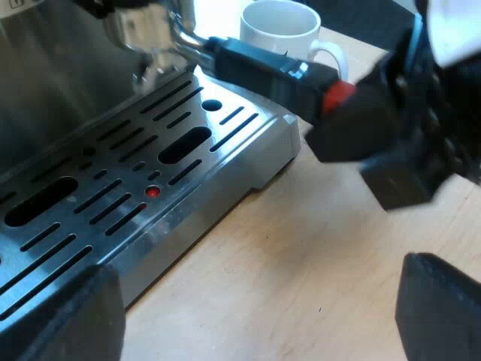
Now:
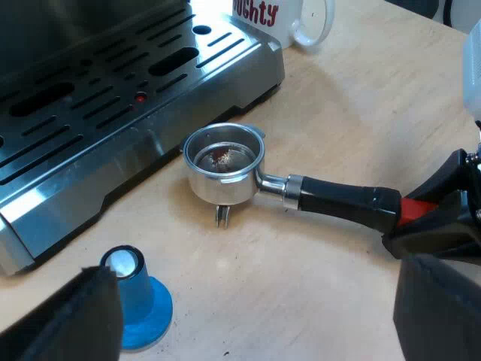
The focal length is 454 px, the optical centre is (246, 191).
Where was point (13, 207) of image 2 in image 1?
hidden
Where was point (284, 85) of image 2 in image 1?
[299, 155]
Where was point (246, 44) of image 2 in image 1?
[261, 120]
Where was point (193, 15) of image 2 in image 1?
[200, 88]
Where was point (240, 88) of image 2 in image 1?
[257, 168]
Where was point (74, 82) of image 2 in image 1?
[76, 177]
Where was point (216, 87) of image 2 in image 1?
[233, 172]
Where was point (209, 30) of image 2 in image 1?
[219, 105]
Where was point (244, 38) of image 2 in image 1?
[258, 113]
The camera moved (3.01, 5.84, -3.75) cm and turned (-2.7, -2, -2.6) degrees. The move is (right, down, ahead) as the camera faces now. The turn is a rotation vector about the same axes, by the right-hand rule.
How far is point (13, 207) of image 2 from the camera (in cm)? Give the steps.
Match in image 1: hidden, so can't triangulate
Depth by eye ≈ 29.6 cm
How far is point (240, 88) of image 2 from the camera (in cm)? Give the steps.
Match in image 1: (257, 168)
Lens distortion: small
Without the rotation = (257, 168) rotated by (2.7, 2, 2.6) degrees = (274, 147)
Disparity in y = 147 − 88 = 59 px
Pixels from centre = 147 − 191 = -44 px
Depth = (focal length × move down − pixels from centre × move ahead) ÷ disparity = (454 × 5.84 − (-44) × (-3.75)) ÷ 59 = (2651.36 − 165) ÷ 59 = 2486.36 ÷ 59 = 42.1 cm
